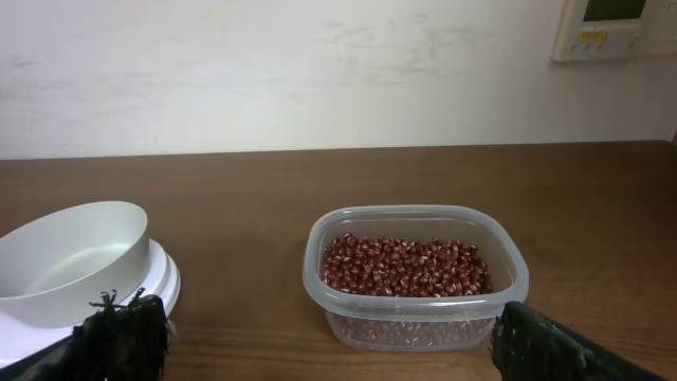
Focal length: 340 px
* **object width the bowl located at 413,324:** 6.1in
